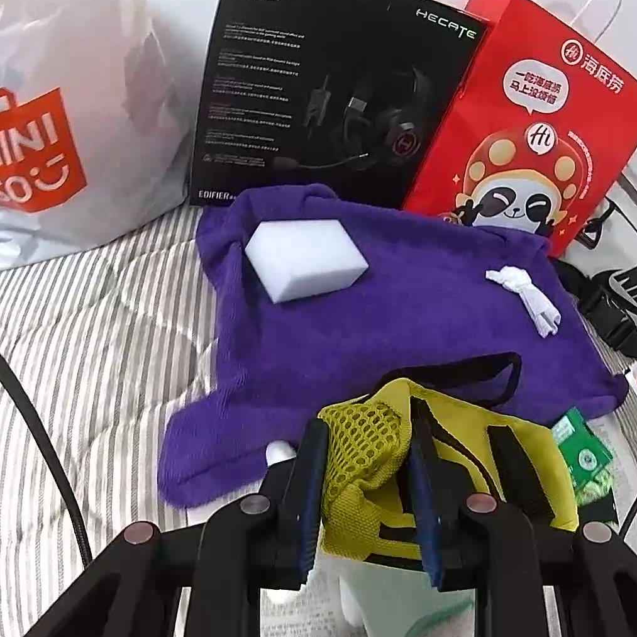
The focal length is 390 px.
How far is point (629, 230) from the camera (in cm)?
38.5
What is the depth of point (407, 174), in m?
0.347
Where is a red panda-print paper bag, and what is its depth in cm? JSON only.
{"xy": [544, 124], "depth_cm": 31.0}
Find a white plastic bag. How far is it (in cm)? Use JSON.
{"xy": [73, 124], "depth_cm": 15.6}
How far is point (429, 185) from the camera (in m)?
0.356
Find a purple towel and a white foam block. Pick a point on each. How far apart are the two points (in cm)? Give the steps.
Purple towel: at (422, 305), depth: about 33.4 cm
White foam block: at (303, 257), depth: about 26.0 cm
Offset in the image plane: about 9.7 cm
Depth offset = 33.4 - 26.0 = 7.4 cm
Total distance = sqrt(offset in the image plane^2 + depth offset^2) = sqrt(9.7^2 + 7.4^2) = 12.2 cm
